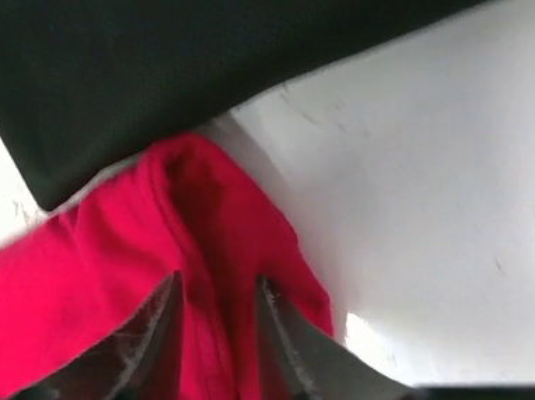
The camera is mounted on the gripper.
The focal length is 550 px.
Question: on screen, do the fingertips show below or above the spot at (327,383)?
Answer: Above.

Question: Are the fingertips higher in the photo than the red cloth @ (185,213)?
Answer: No.

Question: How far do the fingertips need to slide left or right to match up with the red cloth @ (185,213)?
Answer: 0.8 centimetres left.

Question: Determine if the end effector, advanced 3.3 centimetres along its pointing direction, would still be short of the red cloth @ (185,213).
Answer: No.

